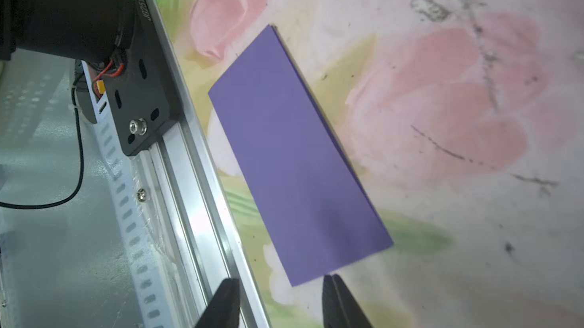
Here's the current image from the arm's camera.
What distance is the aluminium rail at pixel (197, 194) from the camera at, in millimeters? 185
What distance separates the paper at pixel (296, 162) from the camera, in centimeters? 14.1
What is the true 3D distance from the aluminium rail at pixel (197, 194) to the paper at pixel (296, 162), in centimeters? 8.3
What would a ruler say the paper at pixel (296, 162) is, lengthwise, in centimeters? 12.1
